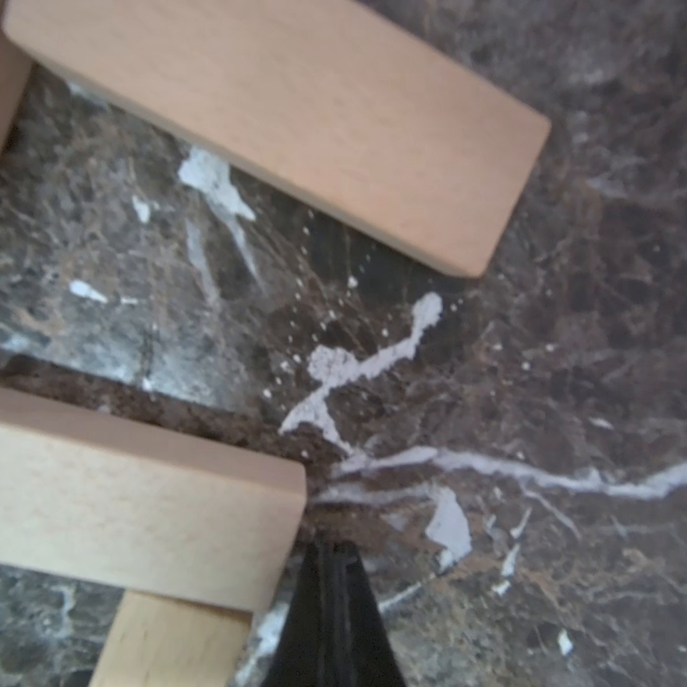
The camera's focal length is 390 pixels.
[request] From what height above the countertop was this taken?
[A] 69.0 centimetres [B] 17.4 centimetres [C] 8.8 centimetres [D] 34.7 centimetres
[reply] C
